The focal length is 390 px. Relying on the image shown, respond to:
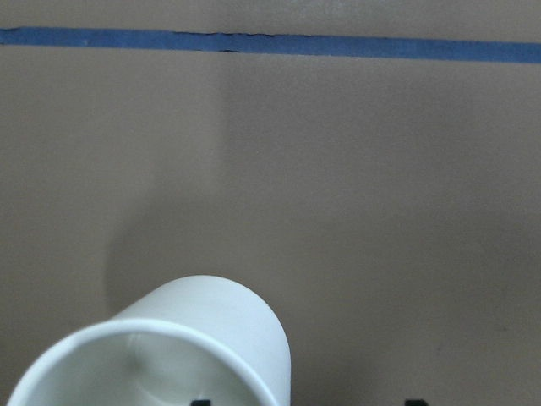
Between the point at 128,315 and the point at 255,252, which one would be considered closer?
the point at 128,315

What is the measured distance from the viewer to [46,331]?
21.6cm

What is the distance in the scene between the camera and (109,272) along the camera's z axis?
21.3 cm

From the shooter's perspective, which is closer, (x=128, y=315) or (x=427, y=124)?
(x=128, y=315)

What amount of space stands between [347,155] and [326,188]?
0.065ft

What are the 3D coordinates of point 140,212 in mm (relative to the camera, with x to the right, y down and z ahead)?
(-70, 6, 210)

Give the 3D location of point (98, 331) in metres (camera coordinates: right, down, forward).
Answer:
(-0.065, 0.049, 0.146)

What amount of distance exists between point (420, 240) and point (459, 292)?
3.3 cm

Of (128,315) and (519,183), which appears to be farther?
(519,183)

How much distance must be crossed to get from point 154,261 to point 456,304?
16.0cm

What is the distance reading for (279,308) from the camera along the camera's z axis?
20.7 cm

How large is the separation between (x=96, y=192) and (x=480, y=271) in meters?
0.206

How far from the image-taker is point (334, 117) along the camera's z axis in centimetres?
20.2

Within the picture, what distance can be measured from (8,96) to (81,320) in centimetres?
13.0

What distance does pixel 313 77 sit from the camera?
0.663ft

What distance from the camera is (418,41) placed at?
0.198m

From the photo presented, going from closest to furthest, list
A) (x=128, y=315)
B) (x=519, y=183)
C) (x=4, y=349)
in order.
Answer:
(x=128, y=315), (x=519, y=183), (x=4, y=349)

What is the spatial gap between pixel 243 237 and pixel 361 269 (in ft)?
0.210

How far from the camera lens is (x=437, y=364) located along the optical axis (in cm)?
20.2

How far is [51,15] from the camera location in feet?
0.692

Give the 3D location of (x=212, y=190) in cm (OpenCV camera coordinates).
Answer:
(-3.1, -0.6, 20.7)

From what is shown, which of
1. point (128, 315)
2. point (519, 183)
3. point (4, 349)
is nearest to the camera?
point (128, 315)

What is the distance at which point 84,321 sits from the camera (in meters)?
0.214
